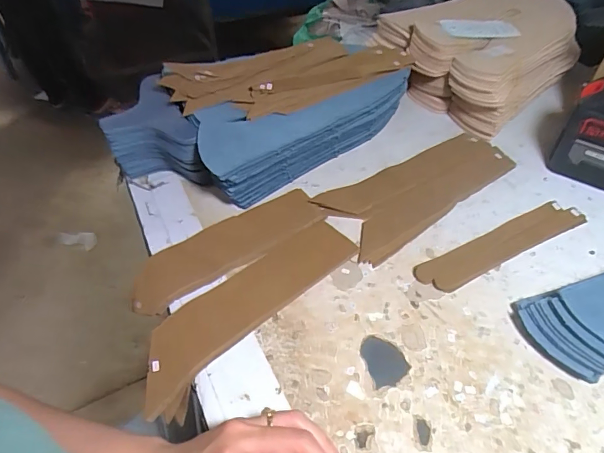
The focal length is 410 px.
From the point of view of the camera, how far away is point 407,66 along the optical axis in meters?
0.53

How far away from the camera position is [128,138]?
0.47 m

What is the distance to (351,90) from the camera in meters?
0.51

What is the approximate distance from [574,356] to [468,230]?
6.01 inches

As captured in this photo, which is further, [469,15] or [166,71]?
[469,15]

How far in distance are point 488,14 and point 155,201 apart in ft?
1.78

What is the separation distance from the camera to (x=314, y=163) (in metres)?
0.50

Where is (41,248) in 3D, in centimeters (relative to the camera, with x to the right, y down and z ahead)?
(-103.0, 8.4, 165.9)

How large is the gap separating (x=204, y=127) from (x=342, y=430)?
328 millimetres

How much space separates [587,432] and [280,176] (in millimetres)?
358

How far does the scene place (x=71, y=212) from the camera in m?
1.78

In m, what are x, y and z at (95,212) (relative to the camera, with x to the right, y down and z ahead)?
(-0.855, -0.058, 1.729)

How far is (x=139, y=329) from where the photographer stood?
1.35 m

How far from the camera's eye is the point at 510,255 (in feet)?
1.36

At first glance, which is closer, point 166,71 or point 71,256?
point 166,71

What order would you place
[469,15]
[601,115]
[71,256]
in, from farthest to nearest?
1. [71,256]
2. [469,15]
3. [601,115]

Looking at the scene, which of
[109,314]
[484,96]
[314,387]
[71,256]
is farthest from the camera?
[71,256]

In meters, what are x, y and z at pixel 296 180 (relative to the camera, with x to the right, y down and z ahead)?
(-0.007, -0.055, 0.491)

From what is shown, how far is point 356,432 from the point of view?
31.3 centimetres

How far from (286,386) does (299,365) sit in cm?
2.0

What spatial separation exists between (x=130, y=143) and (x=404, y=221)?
323mm

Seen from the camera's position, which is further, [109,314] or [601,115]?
[109,314]

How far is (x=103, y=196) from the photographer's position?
1788mm
